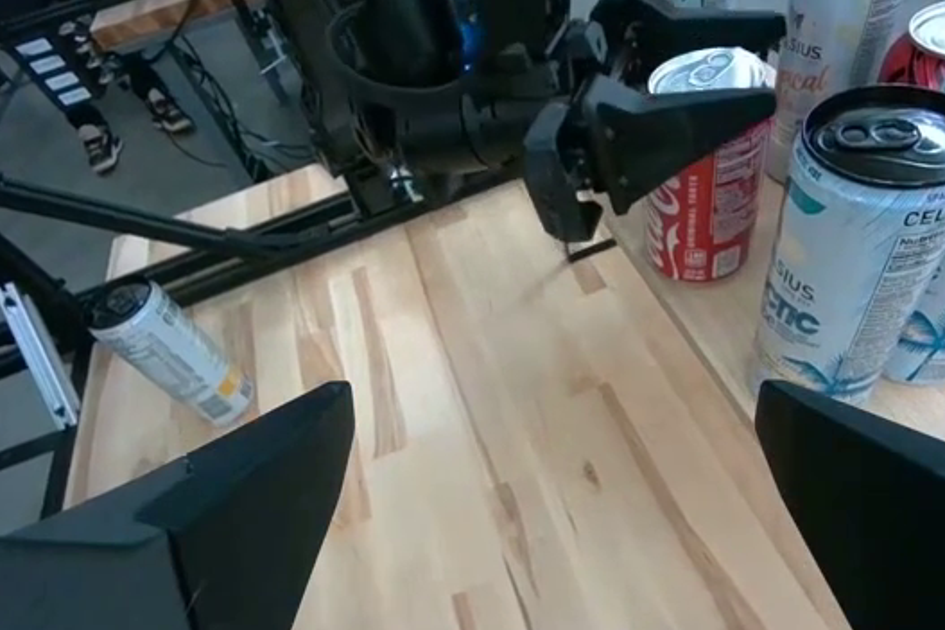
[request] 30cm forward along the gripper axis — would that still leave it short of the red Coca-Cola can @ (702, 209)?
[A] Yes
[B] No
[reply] B
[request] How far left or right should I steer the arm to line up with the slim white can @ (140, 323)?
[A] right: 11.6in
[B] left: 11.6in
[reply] B
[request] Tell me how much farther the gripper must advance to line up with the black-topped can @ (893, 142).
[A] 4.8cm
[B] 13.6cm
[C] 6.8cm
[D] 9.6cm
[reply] D
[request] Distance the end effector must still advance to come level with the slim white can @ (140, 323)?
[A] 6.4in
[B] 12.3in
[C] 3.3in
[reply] B
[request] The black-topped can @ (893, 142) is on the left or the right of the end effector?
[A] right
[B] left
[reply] A
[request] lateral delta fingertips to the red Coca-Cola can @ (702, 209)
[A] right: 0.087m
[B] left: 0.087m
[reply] A
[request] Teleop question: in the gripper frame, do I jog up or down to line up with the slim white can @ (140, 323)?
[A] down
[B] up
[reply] A
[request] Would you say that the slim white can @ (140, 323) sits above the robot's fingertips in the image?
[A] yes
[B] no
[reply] A
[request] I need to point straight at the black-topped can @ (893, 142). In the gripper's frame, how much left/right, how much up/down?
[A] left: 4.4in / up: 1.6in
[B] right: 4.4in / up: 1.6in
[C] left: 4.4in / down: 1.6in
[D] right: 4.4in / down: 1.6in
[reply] B
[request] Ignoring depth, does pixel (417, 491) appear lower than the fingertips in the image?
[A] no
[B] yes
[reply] B
